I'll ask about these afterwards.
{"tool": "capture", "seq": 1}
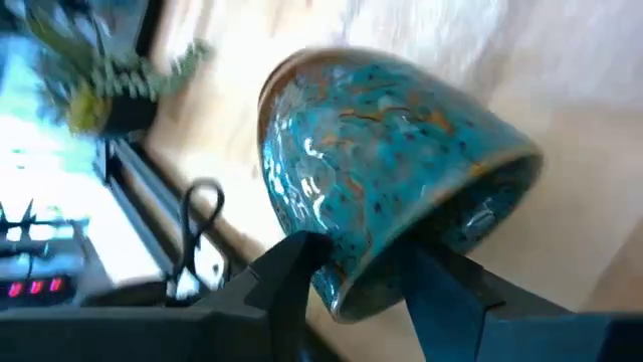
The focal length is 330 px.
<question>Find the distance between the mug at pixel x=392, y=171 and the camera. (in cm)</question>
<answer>About 8.5 cm</answer>
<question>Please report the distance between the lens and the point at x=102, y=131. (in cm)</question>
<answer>About 36.7 cm</answer>
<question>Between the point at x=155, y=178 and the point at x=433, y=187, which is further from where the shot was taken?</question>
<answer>The point at x=155, y=178</answer>
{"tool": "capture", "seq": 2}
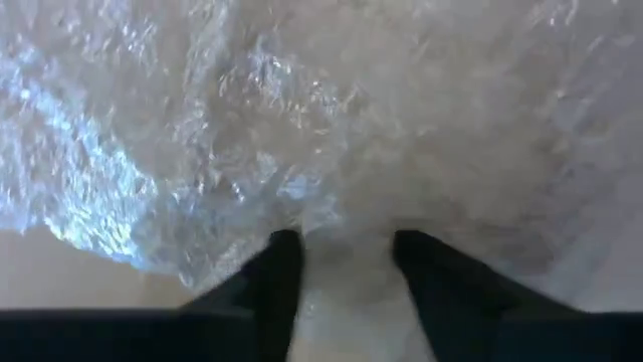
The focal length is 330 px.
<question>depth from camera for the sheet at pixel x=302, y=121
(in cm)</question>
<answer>About 9.4 cm</answer>
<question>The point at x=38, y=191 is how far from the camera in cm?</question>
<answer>About 10.2 cm</answer>
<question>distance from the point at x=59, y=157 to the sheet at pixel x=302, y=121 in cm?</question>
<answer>About 7.7 cm</answer>
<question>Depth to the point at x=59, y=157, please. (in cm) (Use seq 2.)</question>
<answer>About 10.0 cm</answer>
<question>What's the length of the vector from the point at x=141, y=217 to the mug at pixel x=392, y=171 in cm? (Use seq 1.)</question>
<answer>About 37.5 cm</answer>
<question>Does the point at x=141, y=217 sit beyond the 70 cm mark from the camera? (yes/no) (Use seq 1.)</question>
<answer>No</answer>
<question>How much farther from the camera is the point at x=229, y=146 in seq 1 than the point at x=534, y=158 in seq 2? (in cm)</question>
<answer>21.8 cm</answer>
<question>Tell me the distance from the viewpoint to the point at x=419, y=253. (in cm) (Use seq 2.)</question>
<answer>About 9.1 cm</answer>
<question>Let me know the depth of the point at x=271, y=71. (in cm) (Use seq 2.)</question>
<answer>About 9.2 cm</answer>
